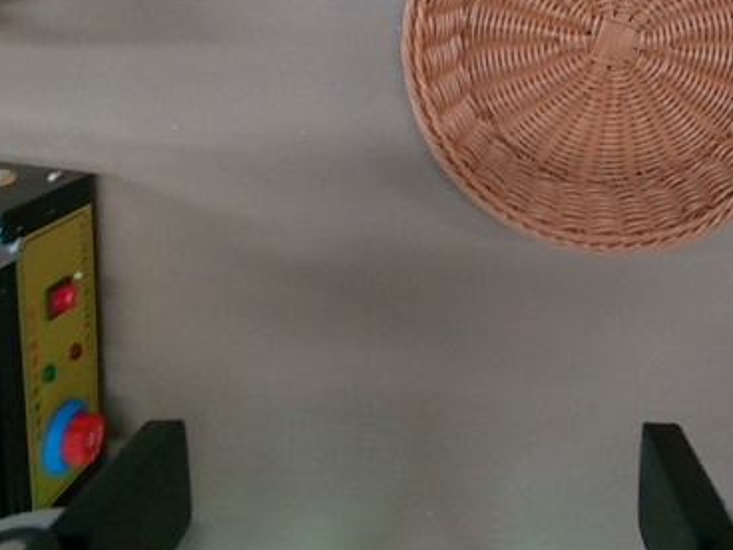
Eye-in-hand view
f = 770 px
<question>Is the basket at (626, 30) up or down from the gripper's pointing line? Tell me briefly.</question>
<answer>The gripper should go up.</answer>
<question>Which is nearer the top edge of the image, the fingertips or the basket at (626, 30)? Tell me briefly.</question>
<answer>The basket at (626, 30) is nearer the top of the image than the fingertips.</answer>
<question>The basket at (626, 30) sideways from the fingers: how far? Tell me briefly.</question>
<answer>121 mm to the right.</answer>
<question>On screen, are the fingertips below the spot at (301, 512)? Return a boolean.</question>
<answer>False.</answer>
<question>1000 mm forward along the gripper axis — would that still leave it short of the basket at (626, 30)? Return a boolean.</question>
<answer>false</answer>
